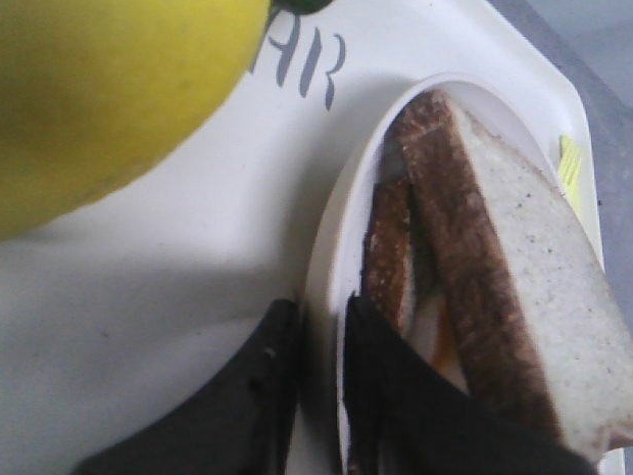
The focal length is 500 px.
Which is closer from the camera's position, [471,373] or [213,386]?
[213,386]

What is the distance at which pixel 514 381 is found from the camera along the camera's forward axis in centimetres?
12.7

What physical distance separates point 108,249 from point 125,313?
0.050ft

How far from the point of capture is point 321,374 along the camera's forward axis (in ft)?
0.38

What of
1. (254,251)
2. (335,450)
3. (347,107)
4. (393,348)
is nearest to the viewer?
(393,348)

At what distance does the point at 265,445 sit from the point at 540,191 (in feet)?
0.54

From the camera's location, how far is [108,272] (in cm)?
11.8

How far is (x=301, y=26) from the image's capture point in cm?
17.1

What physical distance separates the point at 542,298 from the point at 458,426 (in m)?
0.09

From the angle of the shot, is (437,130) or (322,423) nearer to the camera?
(322,423)

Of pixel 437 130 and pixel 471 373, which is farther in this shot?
pixel 437 130

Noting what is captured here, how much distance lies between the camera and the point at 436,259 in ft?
0.48

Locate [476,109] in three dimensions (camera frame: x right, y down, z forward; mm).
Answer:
(65, -52, 200)

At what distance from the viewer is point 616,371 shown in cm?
17.2

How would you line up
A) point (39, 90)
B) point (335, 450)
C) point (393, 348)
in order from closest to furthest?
point (39, 90) < point (393, 348) < point (335, 450)

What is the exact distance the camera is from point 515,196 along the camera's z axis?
17.1 centimetres

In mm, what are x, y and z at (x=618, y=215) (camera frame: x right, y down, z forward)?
(257, -19, 427)

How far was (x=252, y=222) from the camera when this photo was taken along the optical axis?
0.488 ft

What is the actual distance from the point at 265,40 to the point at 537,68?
0.22 metres

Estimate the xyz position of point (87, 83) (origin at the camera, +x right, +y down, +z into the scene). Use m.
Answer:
(-0.030, -0.020, 0.065)

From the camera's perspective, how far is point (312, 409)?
0.12 metres

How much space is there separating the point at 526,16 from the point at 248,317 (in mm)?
311

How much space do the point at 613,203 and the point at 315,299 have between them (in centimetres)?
39.2
